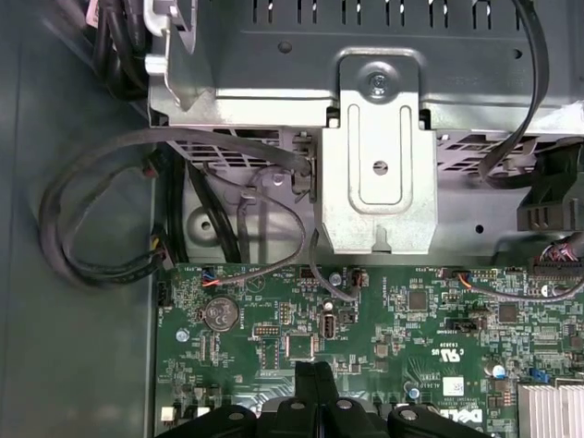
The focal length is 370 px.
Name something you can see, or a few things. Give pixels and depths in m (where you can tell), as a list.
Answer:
- loose cables [52, 225]
- green circuit board [421, 331]: 0.228 m

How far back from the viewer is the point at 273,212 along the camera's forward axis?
0.807 feet

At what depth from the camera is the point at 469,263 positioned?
0.245m

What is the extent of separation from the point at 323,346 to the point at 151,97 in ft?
0.554

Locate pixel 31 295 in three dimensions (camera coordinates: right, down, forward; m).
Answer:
(-0.085, 0.025, 0.118)

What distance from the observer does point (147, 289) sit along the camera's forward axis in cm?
21.6

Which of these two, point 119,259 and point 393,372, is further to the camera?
point 393,372

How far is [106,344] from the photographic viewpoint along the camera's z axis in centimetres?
16.8

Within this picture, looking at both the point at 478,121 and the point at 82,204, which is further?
the point at 478,121

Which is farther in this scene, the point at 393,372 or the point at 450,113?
the point at 393,372

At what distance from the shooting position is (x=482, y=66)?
0.155 m

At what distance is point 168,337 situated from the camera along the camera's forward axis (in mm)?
225

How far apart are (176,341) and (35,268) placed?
0.122 meters

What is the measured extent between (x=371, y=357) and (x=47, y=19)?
0.751 feet

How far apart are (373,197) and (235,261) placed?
12.0 centimetres

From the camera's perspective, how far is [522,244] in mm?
248

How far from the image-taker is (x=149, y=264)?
185mm

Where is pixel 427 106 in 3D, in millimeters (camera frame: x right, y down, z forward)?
(58, -48, 156)
